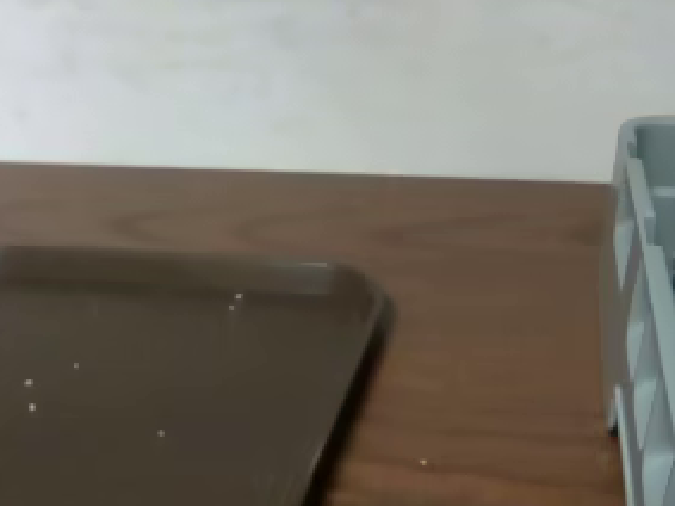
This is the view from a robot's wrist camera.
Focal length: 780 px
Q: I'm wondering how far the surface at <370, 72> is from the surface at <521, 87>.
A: approx. 12 cm
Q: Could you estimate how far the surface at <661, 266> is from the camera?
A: approx. 28 cm
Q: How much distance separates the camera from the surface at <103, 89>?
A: approx. 67 cm
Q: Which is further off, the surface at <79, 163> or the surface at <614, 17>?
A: the surface at <79, 163>
